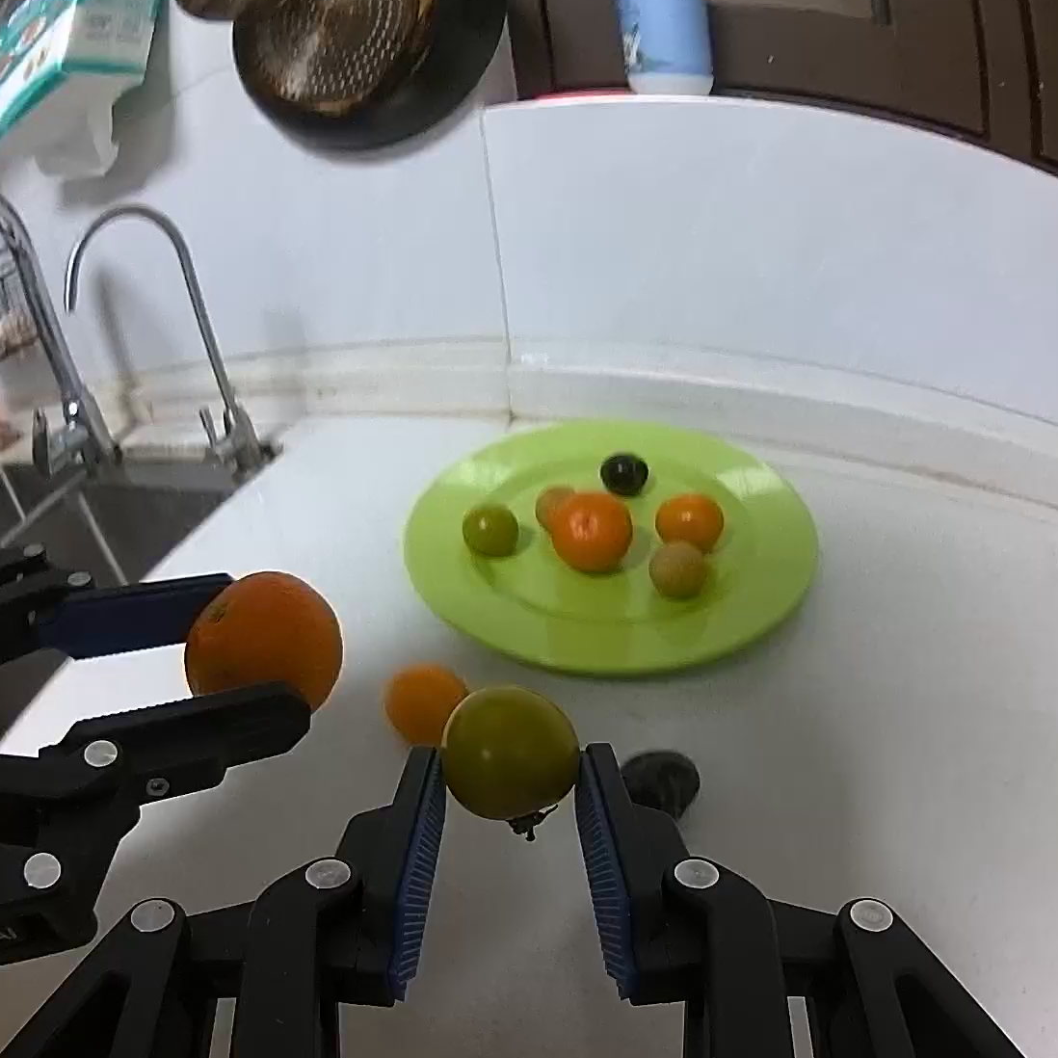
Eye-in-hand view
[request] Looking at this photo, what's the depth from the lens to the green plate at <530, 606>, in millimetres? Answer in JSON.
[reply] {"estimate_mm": 280}
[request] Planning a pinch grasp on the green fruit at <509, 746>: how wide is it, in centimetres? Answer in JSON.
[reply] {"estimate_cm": 2.6}
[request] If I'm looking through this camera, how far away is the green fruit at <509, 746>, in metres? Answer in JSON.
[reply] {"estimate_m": 0.107}
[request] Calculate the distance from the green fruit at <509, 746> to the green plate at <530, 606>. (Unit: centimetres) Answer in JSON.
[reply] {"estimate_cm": 17.4}
